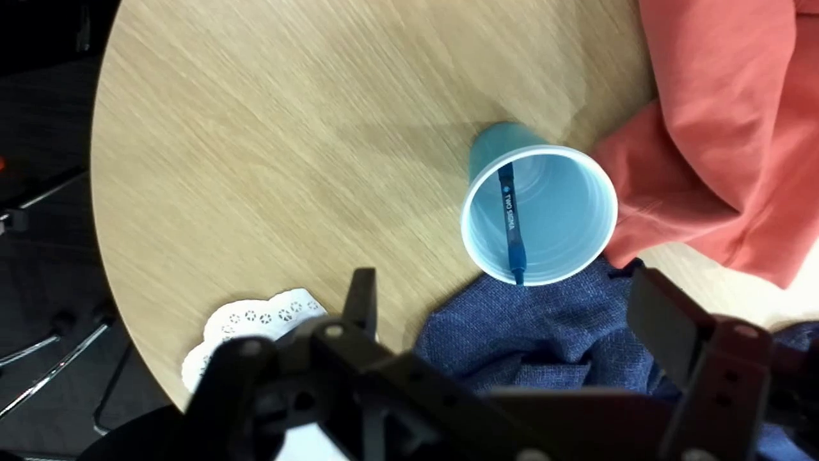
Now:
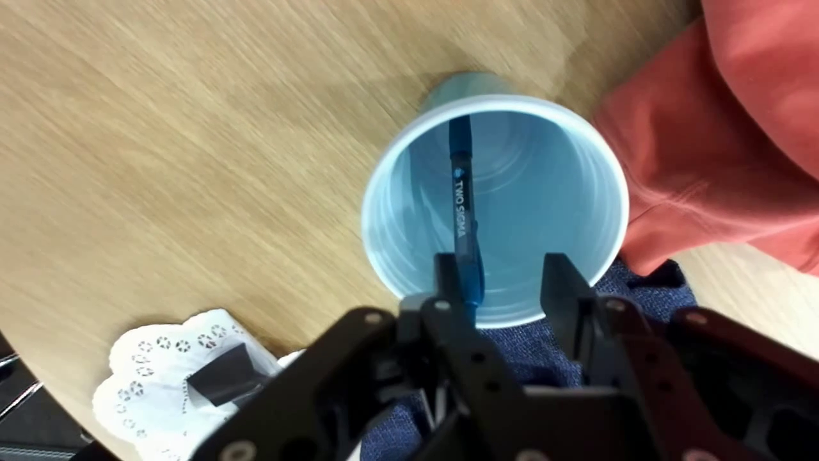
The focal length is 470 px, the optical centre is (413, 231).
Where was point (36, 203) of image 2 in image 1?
[175, 201]
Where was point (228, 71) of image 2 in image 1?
[340, 113]
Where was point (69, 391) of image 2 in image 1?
[159, 357]
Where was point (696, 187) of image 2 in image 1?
[655, 204]
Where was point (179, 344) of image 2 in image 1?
[262, 317]
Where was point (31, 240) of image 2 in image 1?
[163, 229]
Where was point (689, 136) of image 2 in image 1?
[651, 171]
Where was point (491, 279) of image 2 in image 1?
[530, 257]
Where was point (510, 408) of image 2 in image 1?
on the gripper
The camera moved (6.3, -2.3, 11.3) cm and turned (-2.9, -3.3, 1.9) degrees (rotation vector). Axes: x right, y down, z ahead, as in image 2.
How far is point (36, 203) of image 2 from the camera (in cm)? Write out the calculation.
Match in image 1: (175, 201)
Lens distortion: small
With the camera's turn undone = (175, 201) rotated by (2.9, 3.3, -1.9) degrees = (206, 185)
Parallax in x = 206 - 36 = 170 px
Pixels from centre = 206 - 413 = -207 px
Depth = (focal length · move right - pixels from centre · move ahead) / parallax = (470 · 6.3 - (-207) · 11.3) / 170 = (2961 - (-2339.1)) / 170 = 5300.1 / 170 = 31.2 cm
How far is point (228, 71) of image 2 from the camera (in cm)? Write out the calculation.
Match in image 1: (340, 113)
Lens distortion: small
With the camera's turn undone = (340, 113) rotated by (2.9, 3.3, -1.9) degrees = (362, 90)
Parallax in x = 362 - 228 = 134 px
Pixels from centre = 362 - 413 = -51 px
Depth = (focal length · move right - pixels from centre · move ahead) / parallax = (470 · 6.3 - (-51) · 11.3) / 134 = (2961 - (-576.3)) / 134 = 3537.3 / 134 = 26.4 cm
